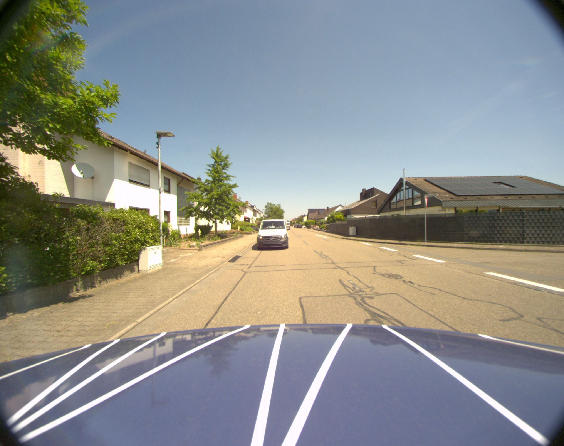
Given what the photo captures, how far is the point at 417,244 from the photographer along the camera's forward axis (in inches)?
523

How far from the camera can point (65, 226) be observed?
422cm

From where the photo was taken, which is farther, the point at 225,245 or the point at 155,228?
the point at 225,245

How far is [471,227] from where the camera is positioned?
11987 mm

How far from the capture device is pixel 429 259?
328 inches

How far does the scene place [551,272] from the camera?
5973 millimetres

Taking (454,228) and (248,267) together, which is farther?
(454,228)

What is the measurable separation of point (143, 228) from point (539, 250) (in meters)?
17.7

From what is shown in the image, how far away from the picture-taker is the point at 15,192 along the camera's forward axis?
4593 millimetres

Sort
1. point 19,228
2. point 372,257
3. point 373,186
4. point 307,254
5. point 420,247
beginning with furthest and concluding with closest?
point 373,186, point 420,247, point 307,254, point 372,257, point 19,228

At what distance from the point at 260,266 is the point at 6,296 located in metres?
5.95

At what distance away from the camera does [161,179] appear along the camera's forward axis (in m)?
15.6

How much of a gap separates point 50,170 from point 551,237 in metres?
26.4

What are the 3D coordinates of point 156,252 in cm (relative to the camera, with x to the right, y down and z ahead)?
(-425, 90, 666)

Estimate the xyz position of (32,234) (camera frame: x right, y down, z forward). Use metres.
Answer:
(-4.45, 0.16, 3.52)

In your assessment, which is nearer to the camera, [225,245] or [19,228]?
[19,228]

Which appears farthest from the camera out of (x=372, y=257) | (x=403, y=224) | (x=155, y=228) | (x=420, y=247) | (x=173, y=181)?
(x=173, y=181)

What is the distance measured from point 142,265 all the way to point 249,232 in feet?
74.9

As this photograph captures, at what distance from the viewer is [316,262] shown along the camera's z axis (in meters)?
8.22

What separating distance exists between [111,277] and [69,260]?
4.16ft

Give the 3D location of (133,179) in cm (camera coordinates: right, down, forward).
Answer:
(-960, -293, 1271)

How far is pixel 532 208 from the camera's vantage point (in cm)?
1678

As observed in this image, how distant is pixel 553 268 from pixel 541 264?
28.8 inches
